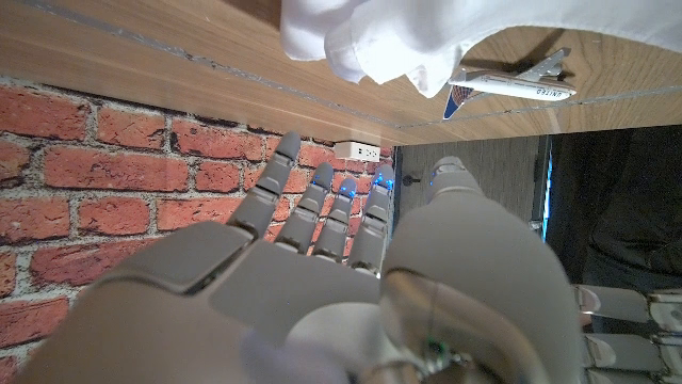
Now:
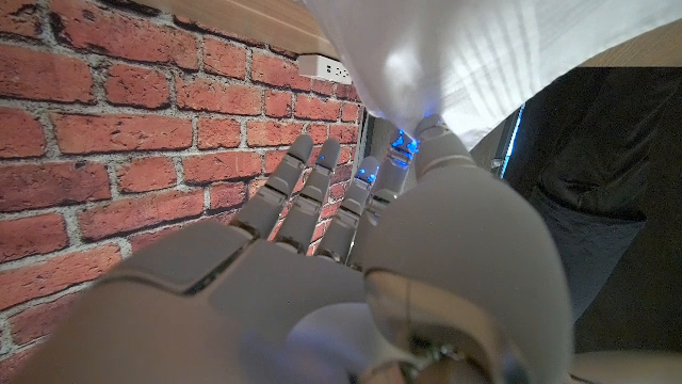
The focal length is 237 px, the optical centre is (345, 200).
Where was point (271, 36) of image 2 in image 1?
[314, 132]
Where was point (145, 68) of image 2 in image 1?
[224, 163]
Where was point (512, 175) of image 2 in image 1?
[556, 237]
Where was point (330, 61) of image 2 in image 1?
[362, 145]
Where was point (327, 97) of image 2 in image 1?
[359, 174]
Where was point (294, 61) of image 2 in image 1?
[332, 148]
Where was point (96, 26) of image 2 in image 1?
[196, 137]
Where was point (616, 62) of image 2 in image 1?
[623, 124]
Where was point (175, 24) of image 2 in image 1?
[248, 130]
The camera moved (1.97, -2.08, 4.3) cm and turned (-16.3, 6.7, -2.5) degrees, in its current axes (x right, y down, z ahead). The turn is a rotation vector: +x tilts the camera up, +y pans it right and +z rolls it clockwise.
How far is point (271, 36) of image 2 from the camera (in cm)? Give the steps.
Same point in image 1: (314, 132)
Lens distortion: small, but non-square pixels can throw off triangulation
Depth: about 46.6 cm
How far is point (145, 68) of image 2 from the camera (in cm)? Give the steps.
Same point in image 1: (224, 163)
Lens distortion: small, but non-square pixels can throw off triangulation
Depth: about 39.5 cm
